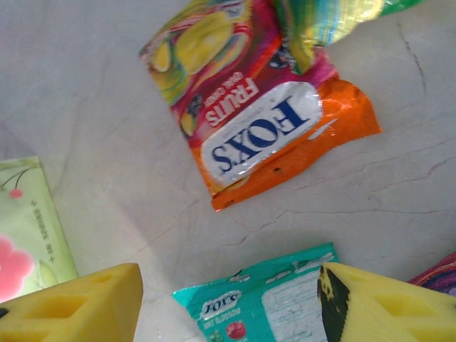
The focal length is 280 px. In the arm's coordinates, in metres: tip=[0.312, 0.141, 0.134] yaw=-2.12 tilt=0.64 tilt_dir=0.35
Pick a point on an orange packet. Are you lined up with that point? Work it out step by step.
Orange packet: pixel (263, 121)
Spot straight below the gripper: (314, 209)
Gap right in the image ≈ -0.024 m
Gap up in the image ≈ 0.060 m
Image right, in the arm's axes = (cos(yaw), sin(yaw)) = (cos(-2.12), sin(-2.12)) = (-0.522, -0.853)
Image up, in the arm's axes = (-sin(yaw), cos(yaw)) = (0.853, -0.522)
Move = gap right × image right + gap up × image up = -0.024 × (-0.522, -0.853) + 0.060 × (0.853, -0.522) = (0.064, -0.011) m
Goal = tip + move = (0.312, 0.141) + (0.064, -0.011) = (0.376, 0.130) m
Length of the move = √(0.064² + (-0.011)²) = 0.065 m
Lined up (within 0.02 m)? 0.065 ≥ 0.02, so no
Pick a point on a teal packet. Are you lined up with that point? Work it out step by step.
Teal packet: pixel (263, 313)
Spot straight below the gripper: (314, 209)
Gap right in the image ≈ -0.025 m
Gap up in the image ≈ -0.068 m
Image right, in the arm's axes = (cos(yaw), sin(yaw)) = (cos(-2.12), sin(-2.12)) = (-0.522, -0.853)
Image up, in the arm's axes = (-sin(yaw), cos(yaw)) = (0.853, -0.522)
Move = gap right × image right + gap up × image up = -0.025 × (-0.522, -0.853) + (-0.068) × (0.853, -0.522) = (-0.045, 0.057) m
Goal = tip + move = (0.312, 0.141) + (-0.045, 0.057) = (0.267, 0.198) m
Length of the move = √((-0.045)² + 0.057²) = 0.073 m
Lined up (within 0.02 m)? 0.073 ≥ 0.02, so no
